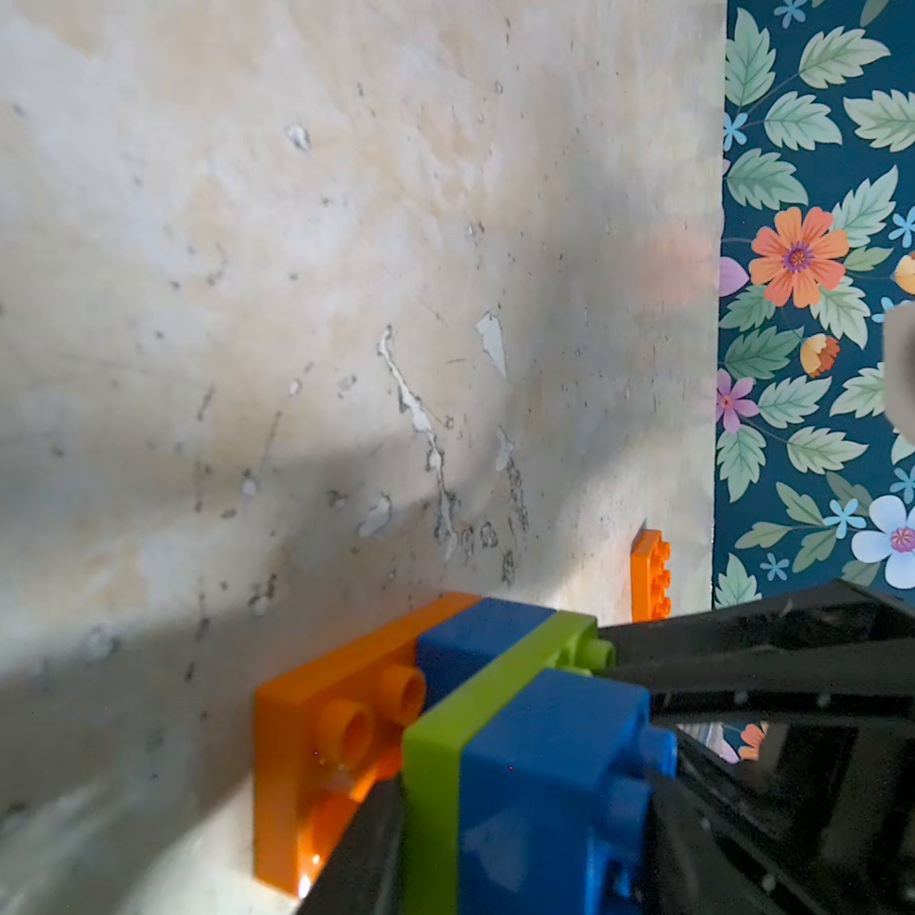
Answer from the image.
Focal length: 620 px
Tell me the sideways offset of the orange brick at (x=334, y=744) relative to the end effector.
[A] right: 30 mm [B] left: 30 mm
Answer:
[B] left: 30 mm
